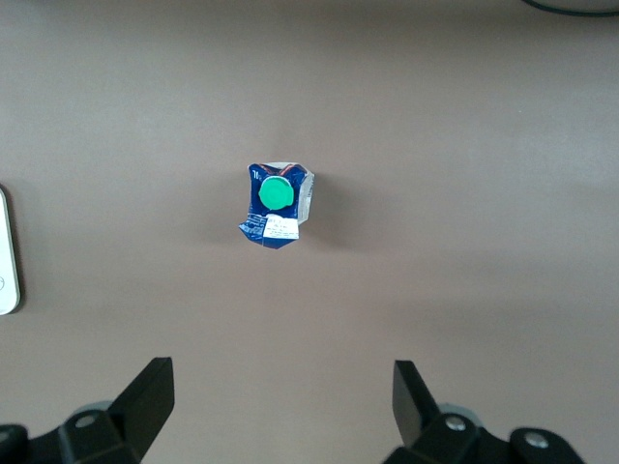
(1) What depth would a depth sensor at the camera report for the point at (x=499, y=163)?
(A) 21.5 inches
(B) 13.5 inches
(C) 34.2 inches
Solution: (A)
(2) What depth would a depth sensor at the camera report for the point at (x=214, y=355)?
(A) 59.6 inches
(B) 37.9 inches
(C) 24.1 inches
Solution: (C)
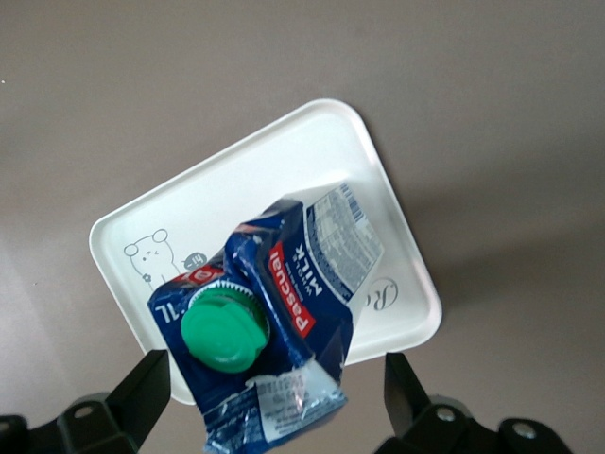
(3) What depth would a depth sensor at the camera report for the point at (x=539, y=93)?
(A) 10.0 inches
(B) 5.1 inches
Solution: (A)
(4) What depth would a depth sensor at the camera report for the point at (x=570, y=150)?
(A) 10.2 inches
(B) 19.2 inches
Solution: (A)
